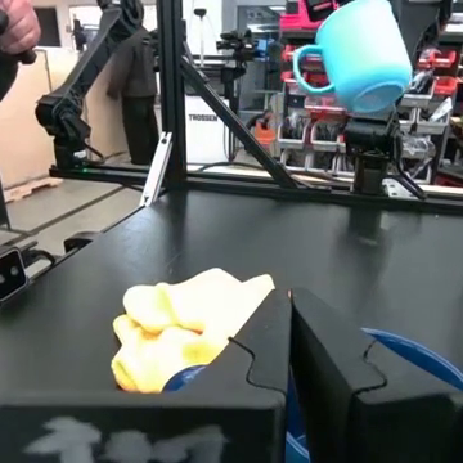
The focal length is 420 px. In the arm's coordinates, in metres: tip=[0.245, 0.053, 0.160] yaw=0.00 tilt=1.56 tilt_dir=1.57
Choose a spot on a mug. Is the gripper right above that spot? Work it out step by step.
Mug: pixel (360, 46)
Where the gripper would land: below the picture
Gap right in the picture ≈ 0.103 m
Gap up in the picture ≈ 0.367 m
Picture right, in the arm's axes = (cos(yaw), sin(yaw)) = (cos(0.00), sin(0.00)) = (1.000, 0.000)
Picture up, in the arm's axes = (-sin(yaw), cos(yaw)) = (0.000, 1.000)
Move = gap right × picture right + gap up × picture up = 0.103 × (1.000, 0.000) + 0.367 × (0.000, 1.000) = (0.103, 0.367) m
New position = tip + move = (0.245, 0.053) + (0.103, 0.367) = (0.348, 0.420) m
Length of the move = √(0.103² + 0.367²) = 0.381 m
Lined up (within 0.02 m)? 0.381 ≥ 0.02, so no
